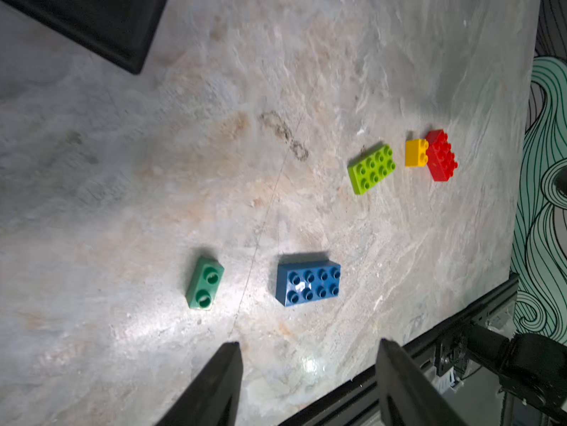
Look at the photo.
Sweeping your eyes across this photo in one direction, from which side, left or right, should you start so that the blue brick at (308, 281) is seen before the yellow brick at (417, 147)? Left
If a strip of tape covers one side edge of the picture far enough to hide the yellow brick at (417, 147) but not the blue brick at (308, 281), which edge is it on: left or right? Right
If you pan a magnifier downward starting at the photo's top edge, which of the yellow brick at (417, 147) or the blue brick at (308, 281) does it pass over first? The yellow brick
